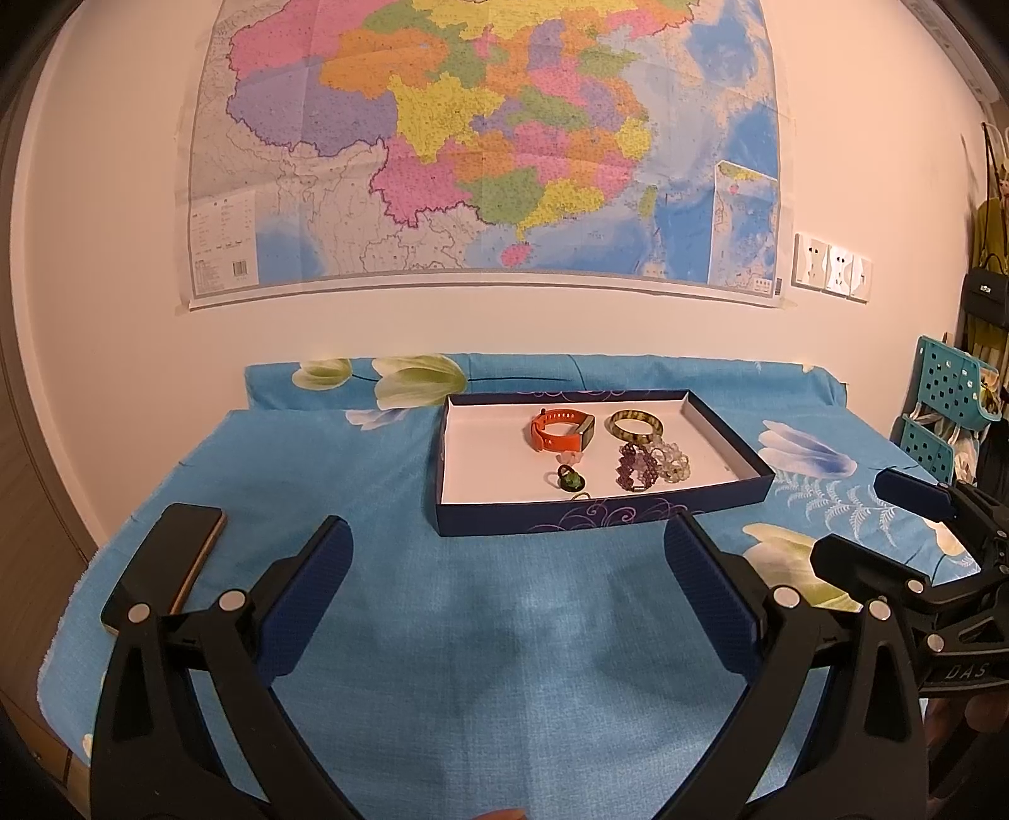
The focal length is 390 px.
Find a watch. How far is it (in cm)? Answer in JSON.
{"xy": [572, 442], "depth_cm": 37.1}
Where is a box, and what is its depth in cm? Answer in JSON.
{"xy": [495, 485], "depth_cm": 33.2}
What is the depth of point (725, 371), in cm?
52.3
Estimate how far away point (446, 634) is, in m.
0.20
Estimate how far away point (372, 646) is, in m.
0.18
